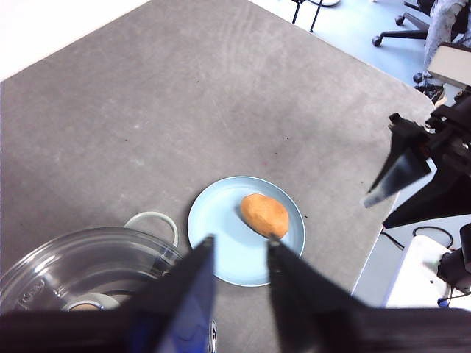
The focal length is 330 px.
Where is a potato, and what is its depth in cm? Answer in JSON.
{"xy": [263, 212], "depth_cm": 54.1}
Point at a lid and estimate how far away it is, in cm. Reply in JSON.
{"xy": [90, 268], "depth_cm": 41.4}
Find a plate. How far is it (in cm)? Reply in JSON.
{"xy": [215, 213], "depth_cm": 58.4}
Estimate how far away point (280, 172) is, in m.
0.650
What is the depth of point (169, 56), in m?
0.776
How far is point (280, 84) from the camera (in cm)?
78.0
